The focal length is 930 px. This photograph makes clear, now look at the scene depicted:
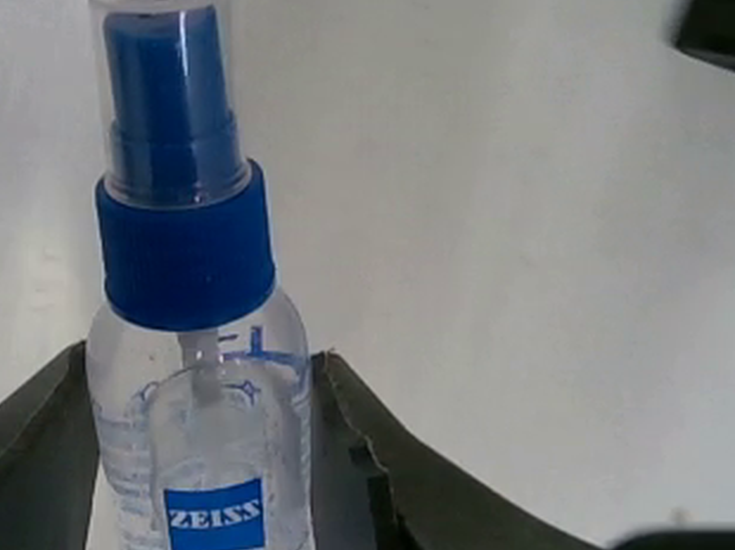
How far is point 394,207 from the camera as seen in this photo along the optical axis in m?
0.255

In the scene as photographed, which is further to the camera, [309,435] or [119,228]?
[309,435]

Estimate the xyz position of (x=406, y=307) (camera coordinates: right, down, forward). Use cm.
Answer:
(1.0, 0.9, 26.7)

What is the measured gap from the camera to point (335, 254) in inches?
9.97

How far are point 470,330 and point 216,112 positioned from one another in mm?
173

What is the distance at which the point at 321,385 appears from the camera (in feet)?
0.434

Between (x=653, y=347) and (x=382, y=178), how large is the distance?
110 millimetres

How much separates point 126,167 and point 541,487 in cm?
22.3

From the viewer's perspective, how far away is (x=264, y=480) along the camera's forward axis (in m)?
0.147

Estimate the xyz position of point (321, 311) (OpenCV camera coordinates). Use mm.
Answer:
(-13, 10, 257)

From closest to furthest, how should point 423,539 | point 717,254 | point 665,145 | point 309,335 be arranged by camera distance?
1. point 423,539
2. point 309,335
3. point 665,145
4. point 717,254

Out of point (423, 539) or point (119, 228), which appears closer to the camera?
point (423, 539)

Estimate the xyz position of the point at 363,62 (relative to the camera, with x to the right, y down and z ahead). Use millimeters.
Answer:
(-1, -54, 239)

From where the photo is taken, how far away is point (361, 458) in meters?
0.100

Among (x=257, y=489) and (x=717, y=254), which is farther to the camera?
(x=717, y=254)

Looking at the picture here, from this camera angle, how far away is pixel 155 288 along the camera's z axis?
0.126 metres

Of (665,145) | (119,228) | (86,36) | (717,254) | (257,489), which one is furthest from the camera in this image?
(717,254)

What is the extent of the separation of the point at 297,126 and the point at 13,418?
0.144 meters

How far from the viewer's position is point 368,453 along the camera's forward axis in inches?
4.00

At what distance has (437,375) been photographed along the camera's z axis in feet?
0.912

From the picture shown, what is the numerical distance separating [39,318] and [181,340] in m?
0.113

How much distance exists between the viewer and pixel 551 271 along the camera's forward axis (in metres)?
0.280
